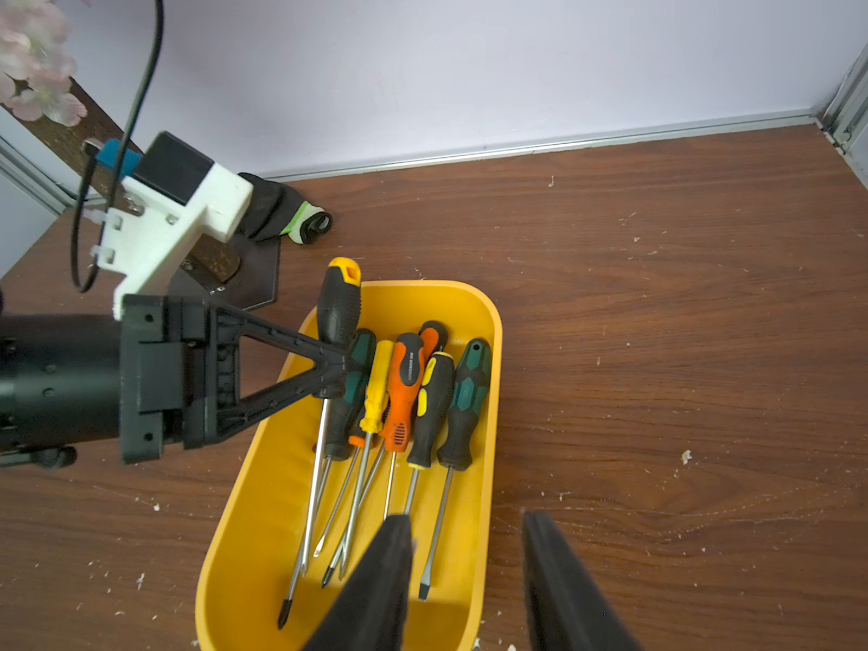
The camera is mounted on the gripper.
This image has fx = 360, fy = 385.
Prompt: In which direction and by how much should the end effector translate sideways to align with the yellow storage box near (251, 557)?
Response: Probably 134 mm left.

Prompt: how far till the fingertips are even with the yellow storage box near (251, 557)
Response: It's 89 mm.

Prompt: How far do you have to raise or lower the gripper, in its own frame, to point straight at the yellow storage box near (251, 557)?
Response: Shift 147 mm down.

